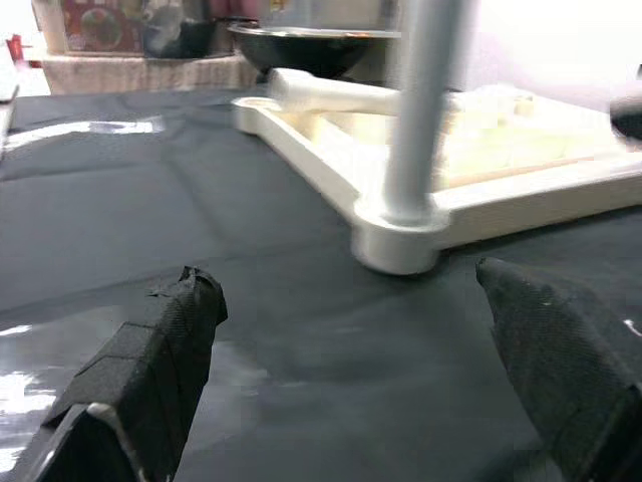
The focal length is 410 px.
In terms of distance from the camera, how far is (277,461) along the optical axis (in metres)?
0.16

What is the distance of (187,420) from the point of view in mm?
81

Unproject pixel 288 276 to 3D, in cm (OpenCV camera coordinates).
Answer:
(-2.2, 2.3, 25.8)

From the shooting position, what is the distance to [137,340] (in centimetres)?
6.9

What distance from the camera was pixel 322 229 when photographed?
1.021 feet

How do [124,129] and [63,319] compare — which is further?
[124,129]

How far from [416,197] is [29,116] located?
51.0 cm

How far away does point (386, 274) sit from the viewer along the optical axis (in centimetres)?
26.7

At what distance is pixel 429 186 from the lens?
0.25m

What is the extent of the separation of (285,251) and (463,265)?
12.4cm

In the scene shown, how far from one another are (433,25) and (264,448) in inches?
8.21

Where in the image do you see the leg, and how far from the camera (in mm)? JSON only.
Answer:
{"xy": [415, 110], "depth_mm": 221}

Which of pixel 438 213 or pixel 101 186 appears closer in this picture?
pixel 438 213

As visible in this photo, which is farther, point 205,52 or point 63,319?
point 205,52

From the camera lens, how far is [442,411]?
0.18 meters

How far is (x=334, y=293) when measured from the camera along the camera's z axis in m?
0.25

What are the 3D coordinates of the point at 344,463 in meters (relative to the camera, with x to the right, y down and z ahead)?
(0.008, 0.086, 0.157)

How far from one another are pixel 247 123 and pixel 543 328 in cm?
46.8
